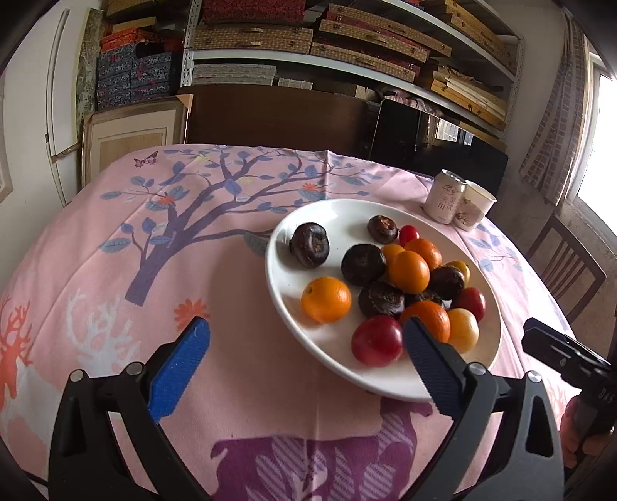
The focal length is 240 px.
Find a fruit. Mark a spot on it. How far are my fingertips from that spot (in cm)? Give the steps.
Where the fingertips would meet: at (305, 315), depth ≈ 13.1 cm
Fruit: at (409, 270), depth ≈ 18.3 cm
Ahead = object depth - fingertip depth = 18.3 - 13.1 = 5.2 cm
Right of the fingertips ≈ 8.6 cm
Down from the fingertips ≈ -2.1 cm
Straight-line distance = √(ahead² + right² + down²) = √(5.2² + 8.6² + (-2.1)²) = 10.3 cm
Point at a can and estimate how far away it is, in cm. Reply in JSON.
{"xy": [444, 197], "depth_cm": 35.9}
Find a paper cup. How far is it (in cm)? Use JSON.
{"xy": [473, 206], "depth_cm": 35.2}
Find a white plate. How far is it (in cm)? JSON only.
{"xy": [285, 278], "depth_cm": 20.3}
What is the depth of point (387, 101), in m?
0.85
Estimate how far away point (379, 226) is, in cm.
27.9
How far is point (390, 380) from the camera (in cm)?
14.7
